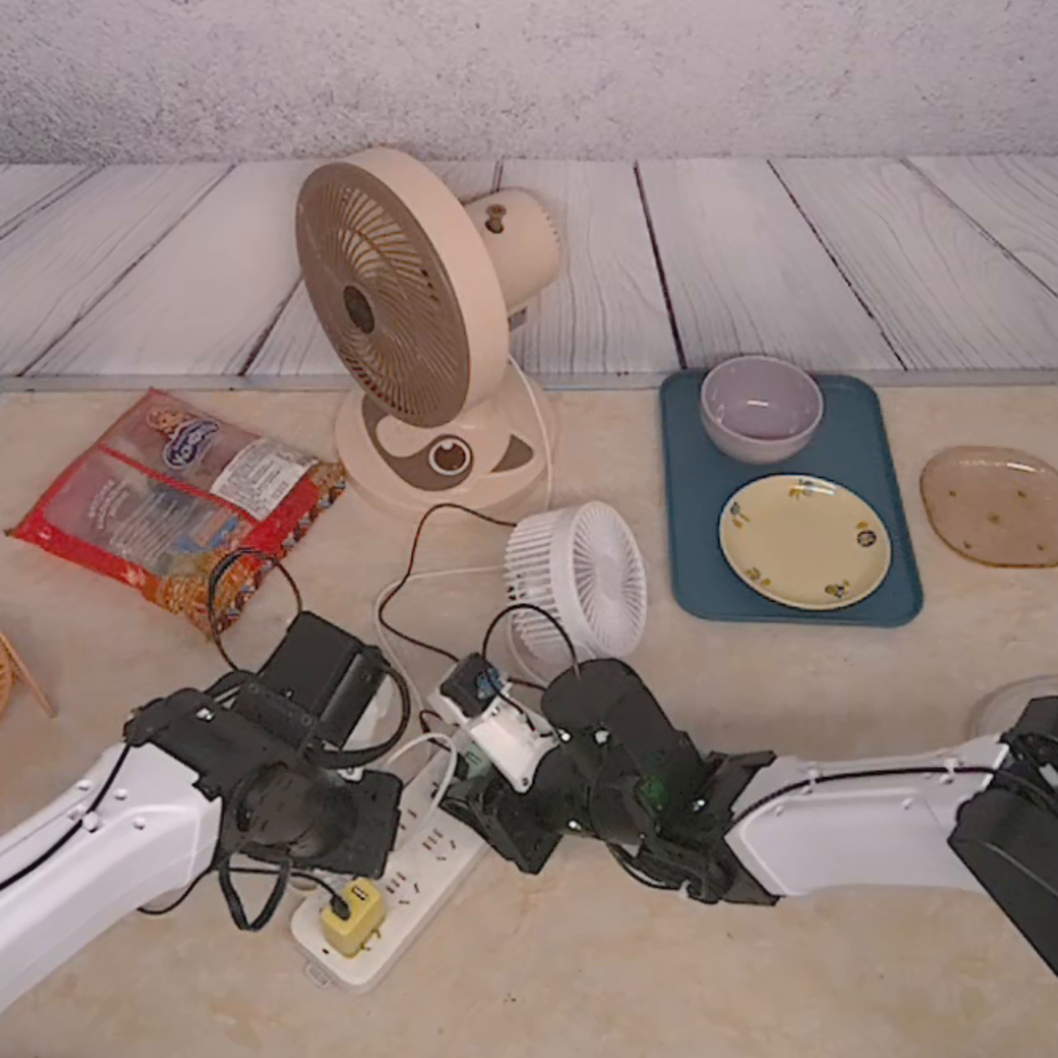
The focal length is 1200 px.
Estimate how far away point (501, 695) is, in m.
0.792
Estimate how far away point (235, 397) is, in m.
1.238
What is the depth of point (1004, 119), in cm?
104.9
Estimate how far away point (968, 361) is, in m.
1.265
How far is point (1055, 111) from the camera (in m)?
1.046
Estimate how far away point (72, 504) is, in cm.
108.7
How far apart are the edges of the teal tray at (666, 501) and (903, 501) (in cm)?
21.9
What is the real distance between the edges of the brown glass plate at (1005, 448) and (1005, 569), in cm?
12.2
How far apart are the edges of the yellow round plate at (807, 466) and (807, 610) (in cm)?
14.8
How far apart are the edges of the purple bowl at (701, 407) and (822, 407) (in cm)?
11.3
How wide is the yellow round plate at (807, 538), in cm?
15.9
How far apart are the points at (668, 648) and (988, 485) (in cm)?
36.8
